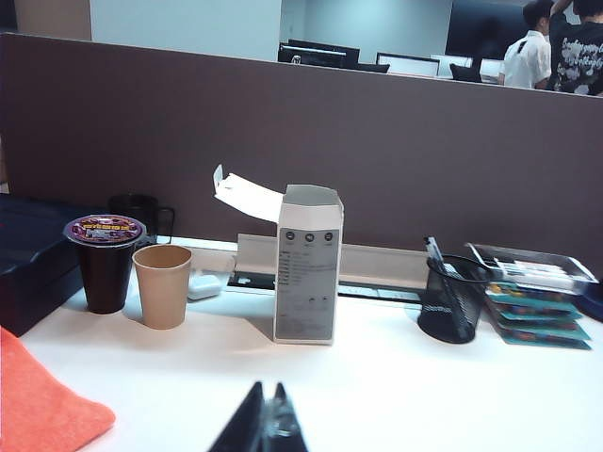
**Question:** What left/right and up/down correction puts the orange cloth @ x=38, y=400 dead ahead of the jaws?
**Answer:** Correction is 25.5 cm left and 26.9 cm down.

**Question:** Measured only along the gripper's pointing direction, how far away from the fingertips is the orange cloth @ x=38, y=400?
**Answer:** Close to 21.4 cm.

